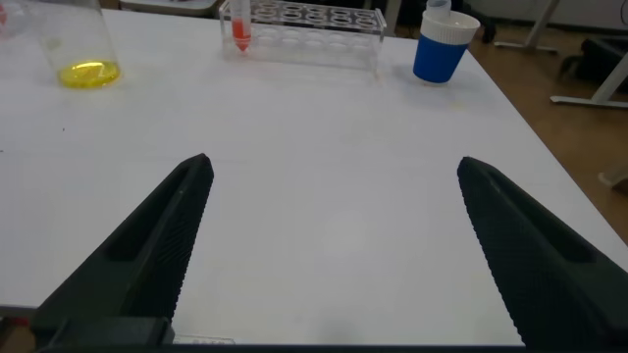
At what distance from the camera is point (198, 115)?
38.5 centimetres

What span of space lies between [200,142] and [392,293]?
0.811ft

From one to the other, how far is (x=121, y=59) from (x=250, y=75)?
19.7 centimetres

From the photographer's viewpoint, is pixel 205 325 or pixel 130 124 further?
pixel 130 124

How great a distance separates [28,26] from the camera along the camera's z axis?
521 mm

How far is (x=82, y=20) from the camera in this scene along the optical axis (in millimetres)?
363

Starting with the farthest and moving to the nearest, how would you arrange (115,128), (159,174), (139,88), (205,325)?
(139,88), (115,128), (159,174), (205,325)

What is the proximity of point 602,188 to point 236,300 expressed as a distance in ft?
6.15

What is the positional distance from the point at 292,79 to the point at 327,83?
51mm

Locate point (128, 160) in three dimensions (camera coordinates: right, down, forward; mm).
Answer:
(-186, -20, 320)

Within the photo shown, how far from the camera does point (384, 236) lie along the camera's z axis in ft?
0.91

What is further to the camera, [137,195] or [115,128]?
[115,128]

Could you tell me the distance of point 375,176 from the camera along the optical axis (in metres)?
0.33

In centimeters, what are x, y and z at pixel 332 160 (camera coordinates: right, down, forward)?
(2.2, -2.1, 34.5)

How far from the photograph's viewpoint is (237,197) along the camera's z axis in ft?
0.97

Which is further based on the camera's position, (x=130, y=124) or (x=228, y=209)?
(x=130, y=124)

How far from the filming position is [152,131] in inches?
14.00

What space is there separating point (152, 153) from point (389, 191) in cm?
24.6

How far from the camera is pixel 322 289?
23.9cm

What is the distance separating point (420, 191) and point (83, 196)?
316 millimetres

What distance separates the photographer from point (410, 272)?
0.26m

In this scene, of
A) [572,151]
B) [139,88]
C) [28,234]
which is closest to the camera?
[28,234]

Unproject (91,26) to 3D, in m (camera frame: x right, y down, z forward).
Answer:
(-0.262, -0.182, 0.375)
